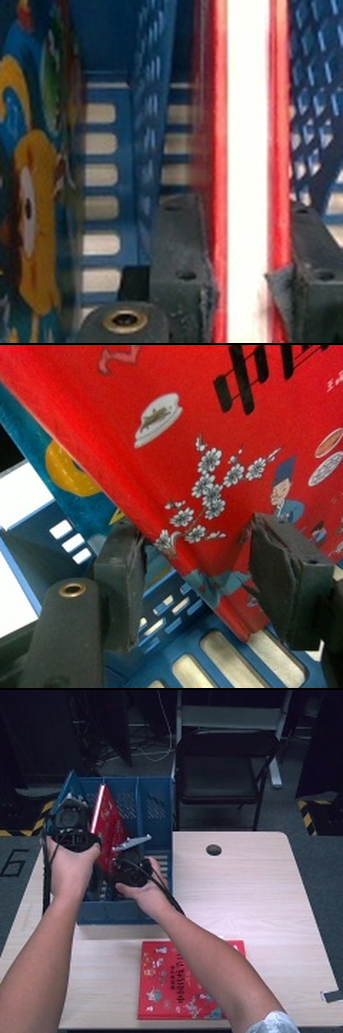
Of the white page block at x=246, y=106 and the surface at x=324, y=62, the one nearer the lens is the white page block at x=246, y=106.
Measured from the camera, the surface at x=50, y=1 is 270 mm away.
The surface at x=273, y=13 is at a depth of 96 mm.
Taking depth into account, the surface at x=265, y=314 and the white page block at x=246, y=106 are 36 mm apart.
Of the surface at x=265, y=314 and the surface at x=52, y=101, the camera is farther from the surface at x=52, y=101.
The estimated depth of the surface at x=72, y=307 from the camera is 287 mm.
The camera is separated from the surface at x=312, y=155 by 269 mm.
